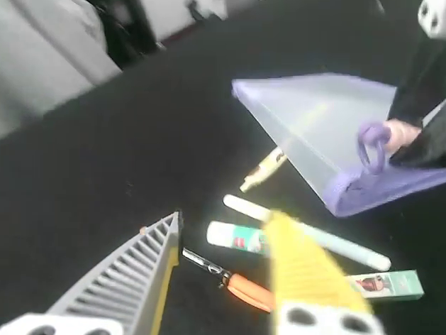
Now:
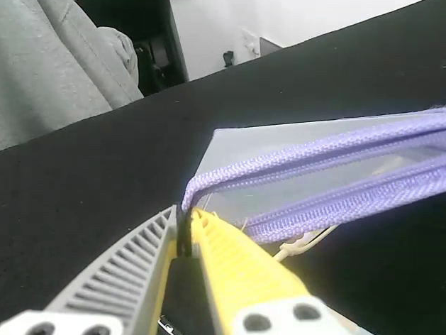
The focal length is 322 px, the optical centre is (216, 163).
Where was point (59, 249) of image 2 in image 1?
[79, 210]
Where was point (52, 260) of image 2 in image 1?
[76, 218]
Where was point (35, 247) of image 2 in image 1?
[59, 212]
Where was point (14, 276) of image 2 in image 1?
[50, 236]
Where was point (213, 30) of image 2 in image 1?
out of view
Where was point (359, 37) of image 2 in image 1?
out of view
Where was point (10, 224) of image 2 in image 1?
[31, 199]
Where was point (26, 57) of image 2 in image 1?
out of view
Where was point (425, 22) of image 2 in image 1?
out of view
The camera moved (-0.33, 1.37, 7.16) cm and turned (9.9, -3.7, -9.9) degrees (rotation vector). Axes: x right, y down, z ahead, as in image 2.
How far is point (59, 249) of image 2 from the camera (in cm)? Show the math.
Same point in image 1: (79, 210)
Lens distortion: small
Without the rotation = (79, 210) rotated by (-9.9, 3.7, 9.9) degrees = (88, 243)
Parallax in x = 88 − 59 = 29 px
Pixels from centre = 88 − 216 = -128 px
Depth = (focal length × move right − pixels from centre × move ahead) ÷ parallax = (322 × (-0.33) − (-128) × 7.16) ÷ 29 = (-106.26 − (-916.48)) ÷ 29 = 810.22 ÷ 29 = 27.9 cm
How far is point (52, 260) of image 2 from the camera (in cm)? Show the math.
Same point in image 1: (76, 218)
Lens distortion: small
Without the rotation = (76, 218) rotated by (-9.9, 3.7, 9.9) degrees = (83, 251)
Parallax in x = 83 − 52 = 31 px
Pixels from centre = 83 − 216 = -133 px
Depth = (focal length × move right − pixels from centre × move ahead) ÷ parallax = (322 × (-0.33) − (-133) × 7.16) ÷ 31 = (-106.26 − (-952.28)) ÷ 31 = 846.02 ÷ 31 = 27.3 cm
